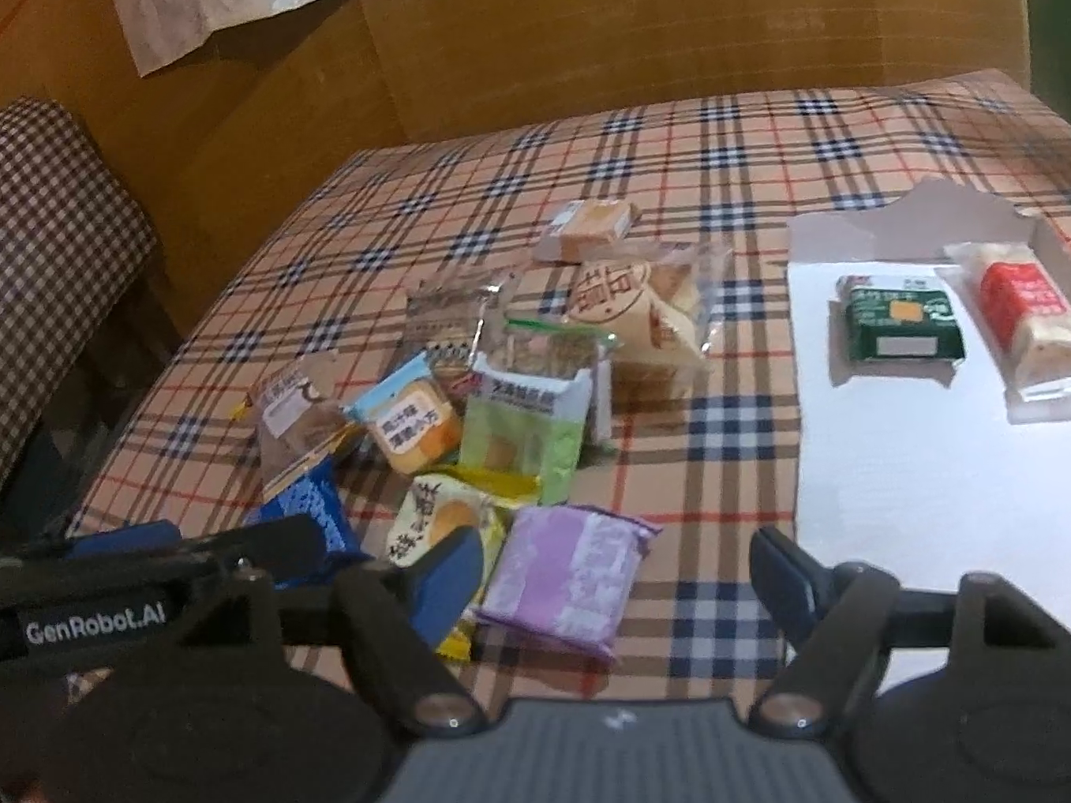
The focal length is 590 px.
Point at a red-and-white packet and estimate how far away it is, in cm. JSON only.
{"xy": [1033, 320], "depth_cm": 23.7}
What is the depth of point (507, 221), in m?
0.462
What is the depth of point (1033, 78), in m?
0.653
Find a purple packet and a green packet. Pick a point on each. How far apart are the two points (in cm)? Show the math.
Purple packet: pixel (567, 577), depth ≈ 20.9 cm
Green packet: pixel (900, 328), depth ≈ 25.9 cm
Difference in the image plane ≈ 18.2 cm
Depth difference = 25.9 - 20.9 = 5.0 cm
Distance = sqrt(difference in the image plane^2 + depth difference^2) = sqrt(18.2^2 + 5.0^2) = 18.9 cm
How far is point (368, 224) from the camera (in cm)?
52.7
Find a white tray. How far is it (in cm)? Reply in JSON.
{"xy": [938, 478], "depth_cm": 22.5}
